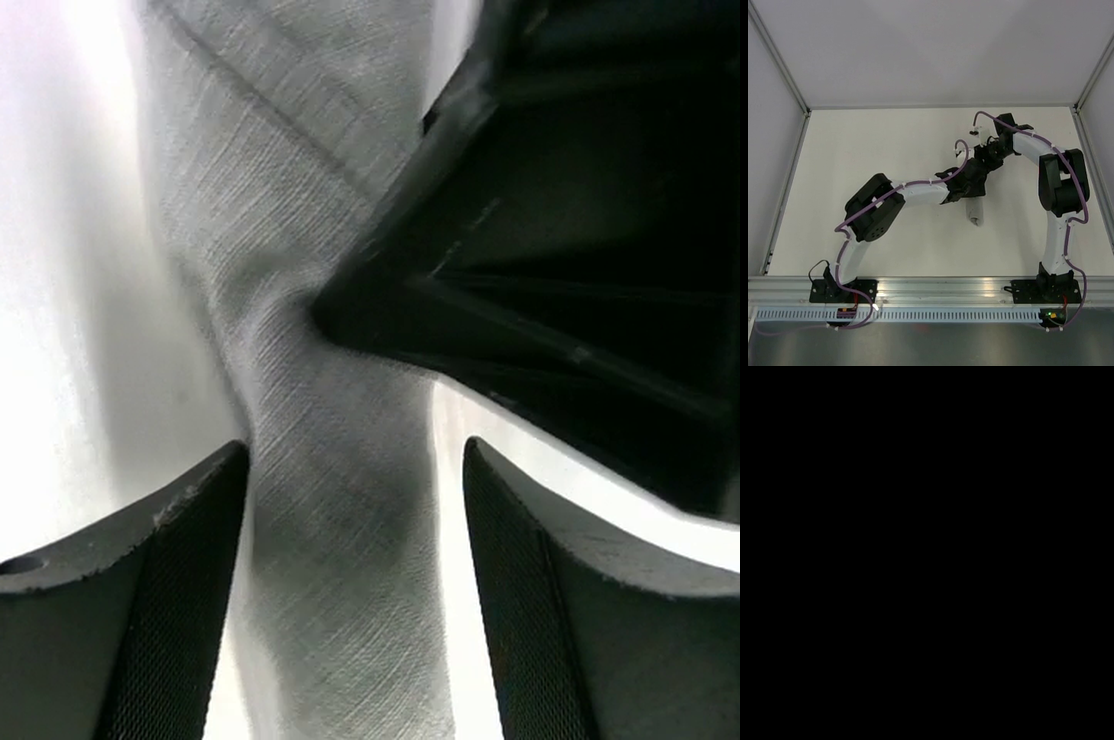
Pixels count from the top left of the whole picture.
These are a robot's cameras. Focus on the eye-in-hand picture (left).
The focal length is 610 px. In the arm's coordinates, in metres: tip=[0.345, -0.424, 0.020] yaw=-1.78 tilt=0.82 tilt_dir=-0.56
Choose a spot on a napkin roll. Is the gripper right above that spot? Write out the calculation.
Napkin roll: at (331, 464)
Going straight down, the gripper lands at: (347, 447)
Gap right in the image ~ -0.009 m
Gap up in the image ~ 0.000 m
Image right, in the arm's axes = (cos(yaw), sin(yaw)) = (cos(-1.78), sin(-1.78)) = (-0.208, -0.978)
Image up, in the arm's axes = (-sin(yaw), cos(yaw)) = (0.978, -0.208)
Move = gap right * image right + gap up * image up = -0.009 * (-0.208, -0.978) + 0.000 * (0.978, -0.208) = (0.002, 0.009) m
Goal = tip + move = (0.345, -0.424) + (0.002, 0.009) = (0.347, -0.415) m
Distance to move = sqrt(0.002**2 + 0.009**2) = 0.009 m
Lined up (within 0.02 m)? 0.009 < 0.02, so yes
